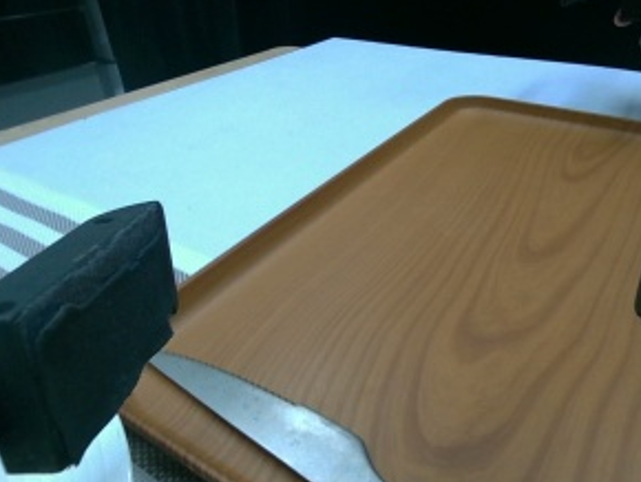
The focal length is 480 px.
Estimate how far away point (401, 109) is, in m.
0.449
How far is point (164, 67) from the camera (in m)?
1.706
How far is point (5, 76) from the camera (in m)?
1.426
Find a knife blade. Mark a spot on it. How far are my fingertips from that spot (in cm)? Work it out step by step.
Where the fingertips would meet: pixel (414, 247), depth ≈ 11.2 cm
Knife blade: pixel (308, 441), depth ≈ 15.6 cm
Forward = object depth - fingertip depth = 15.6 - 11.2 = 4.4 cm
Right of the fingertips ≈ -3.0 cm
Down from the fingertips ≈ 6.4 cm
Straight-line distance = √(forward² + right² + down²) = √(4.4² + (-3.0)² + 6.4²) = 8.3 cm
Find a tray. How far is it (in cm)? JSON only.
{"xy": [418, 306], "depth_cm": 21.3}
